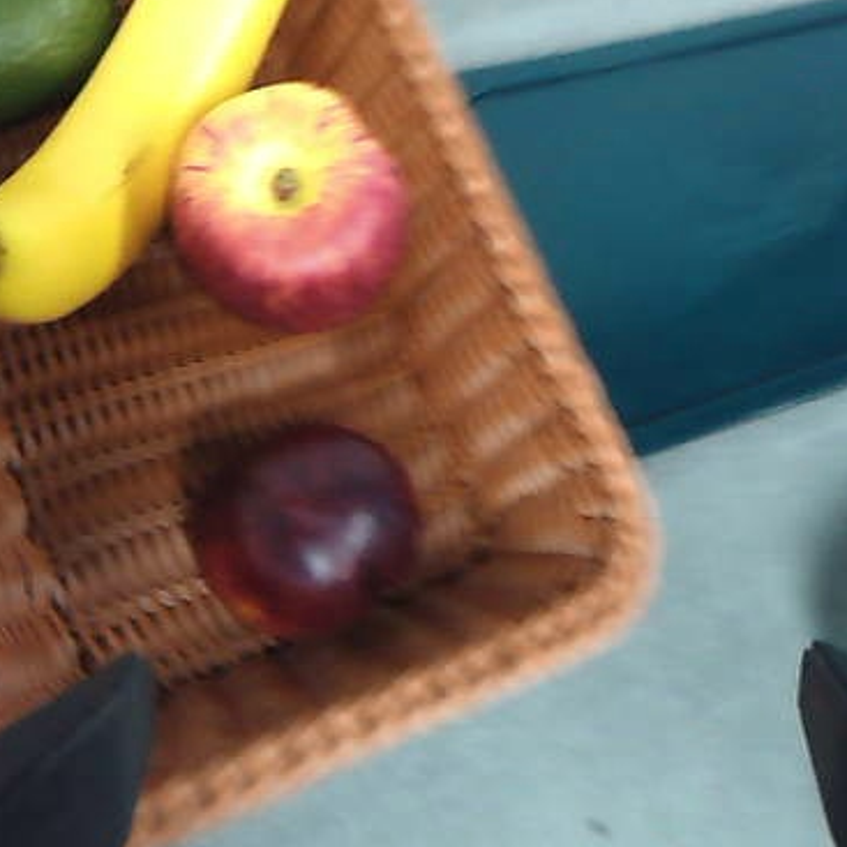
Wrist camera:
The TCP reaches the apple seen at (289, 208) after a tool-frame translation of 2.2 in left, 1.0 in up and 7.6 in forward.
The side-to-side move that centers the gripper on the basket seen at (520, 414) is 0.4 in right.
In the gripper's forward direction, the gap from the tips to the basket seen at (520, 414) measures 7.8 in.
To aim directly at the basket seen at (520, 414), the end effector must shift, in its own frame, down.
